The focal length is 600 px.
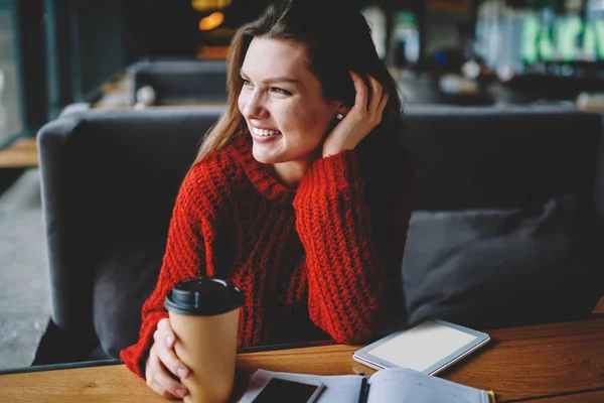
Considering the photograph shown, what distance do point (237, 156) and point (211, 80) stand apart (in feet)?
13.3

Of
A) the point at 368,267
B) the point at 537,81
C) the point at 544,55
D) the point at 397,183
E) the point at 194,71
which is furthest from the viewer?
the point at 544,55

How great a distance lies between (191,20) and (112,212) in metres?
10.2

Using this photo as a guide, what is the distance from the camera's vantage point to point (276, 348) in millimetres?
967

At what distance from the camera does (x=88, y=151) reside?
5.82 ft

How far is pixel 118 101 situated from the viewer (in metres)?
5.20

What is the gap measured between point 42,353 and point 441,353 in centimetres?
118

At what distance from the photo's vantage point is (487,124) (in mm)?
2111

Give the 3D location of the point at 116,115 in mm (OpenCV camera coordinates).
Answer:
(-565, -262, 1825)

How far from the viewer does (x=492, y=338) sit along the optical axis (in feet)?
3.35

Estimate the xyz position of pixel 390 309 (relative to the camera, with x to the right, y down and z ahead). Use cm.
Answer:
(17, 21, 118)

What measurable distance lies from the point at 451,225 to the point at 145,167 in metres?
1.00

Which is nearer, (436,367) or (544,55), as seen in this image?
(436,367)

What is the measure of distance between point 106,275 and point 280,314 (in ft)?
2.43

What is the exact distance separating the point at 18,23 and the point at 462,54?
10.9 m

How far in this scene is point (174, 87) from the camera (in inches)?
201

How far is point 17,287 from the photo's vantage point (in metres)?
2.27

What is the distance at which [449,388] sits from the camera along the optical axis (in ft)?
2.72

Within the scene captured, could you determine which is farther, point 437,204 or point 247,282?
point 437,204

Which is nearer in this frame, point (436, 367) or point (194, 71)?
point (436, 367)

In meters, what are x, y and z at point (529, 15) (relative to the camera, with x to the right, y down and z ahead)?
(4.77, -3.91, 12.61)

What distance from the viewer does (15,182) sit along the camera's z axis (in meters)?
3.69

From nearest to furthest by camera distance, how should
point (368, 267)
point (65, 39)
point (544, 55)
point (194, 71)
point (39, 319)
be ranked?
point (368, 267)
point (39, 319)
point (194, 71)
point (65, 39)
point (544, 55)
